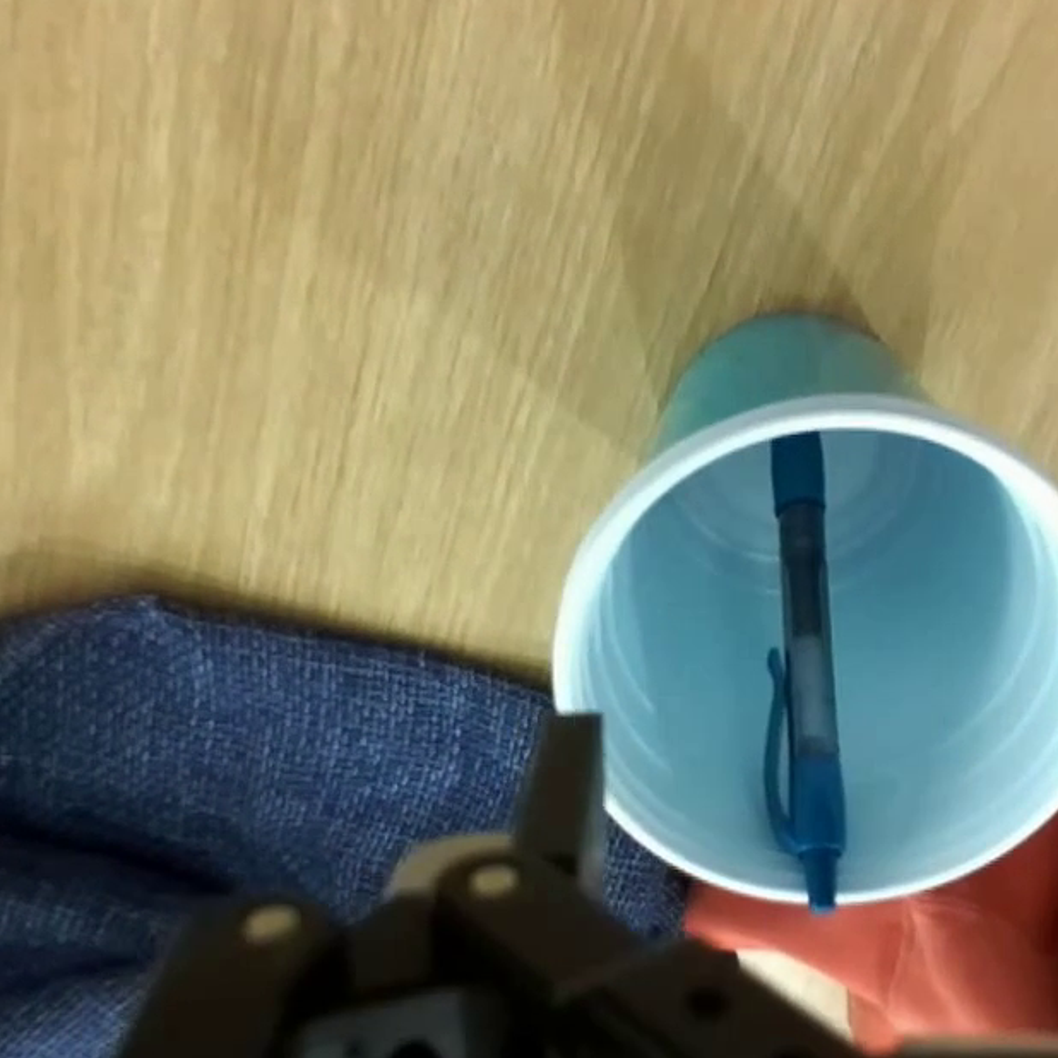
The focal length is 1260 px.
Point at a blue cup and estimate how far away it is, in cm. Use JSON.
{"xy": [978, 610], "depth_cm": 26.9}
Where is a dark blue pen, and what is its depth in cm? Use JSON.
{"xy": [802, 665], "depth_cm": 27.7}
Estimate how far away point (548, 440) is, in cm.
31.4
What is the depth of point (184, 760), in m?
0.345
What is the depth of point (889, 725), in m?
0.277
